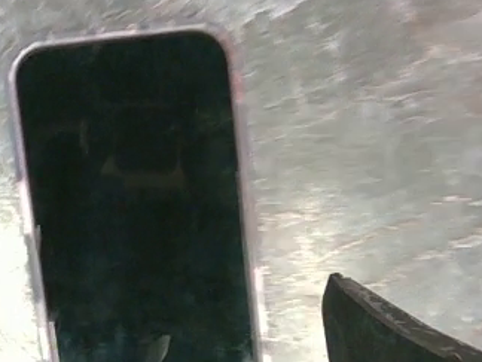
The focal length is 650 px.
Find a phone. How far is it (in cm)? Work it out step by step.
Pixel: (139, 251)
Edge pixels: (28, 269), (254, 241)
Size in pixels = √((254 − 28)² + (269 − 241)²) = 228 px
Physical size ≈ 7.7 cm
Distance from the camera = focal length × physical size / size in pixels = 650 × 7.7 / 228 = 22.0 cm
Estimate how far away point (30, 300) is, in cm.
22.5
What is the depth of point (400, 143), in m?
0.22
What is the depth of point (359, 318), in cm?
12.5
